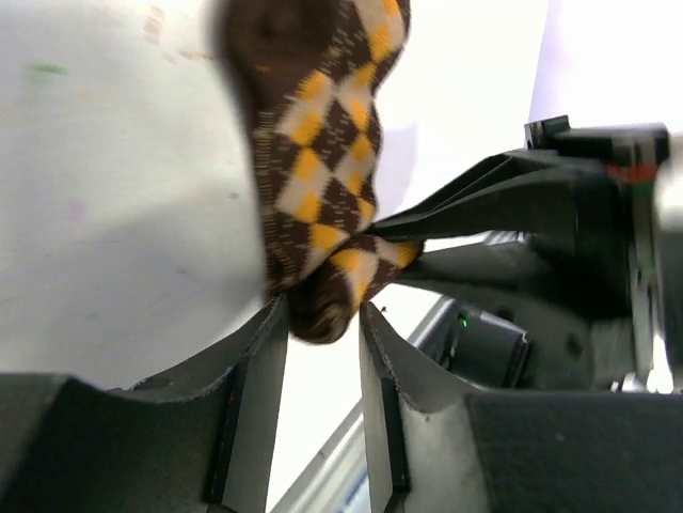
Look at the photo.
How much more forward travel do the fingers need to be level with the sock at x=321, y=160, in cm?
Around 5.4 cm forward.
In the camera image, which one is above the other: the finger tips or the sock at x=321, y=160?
The sock at x=321, y=160 appears above the finger tips in the camera image.
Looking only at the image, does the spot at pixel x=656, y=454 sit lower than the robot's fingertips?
Yes.
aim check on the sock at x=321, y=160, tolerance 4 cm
yes
